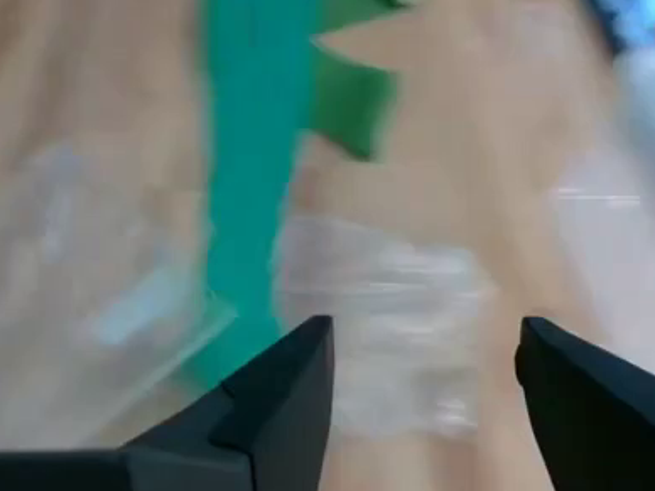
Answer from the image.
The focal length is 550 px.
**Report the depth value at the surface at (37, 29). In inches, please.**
16.9 inches

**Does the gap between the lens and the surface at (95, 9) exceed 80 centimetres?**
no

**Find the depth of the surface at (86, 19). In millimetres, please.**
447 millimetres

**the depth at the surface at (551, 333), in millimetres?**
93 millimetres

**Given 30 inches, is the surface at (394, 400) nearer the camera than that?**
yes

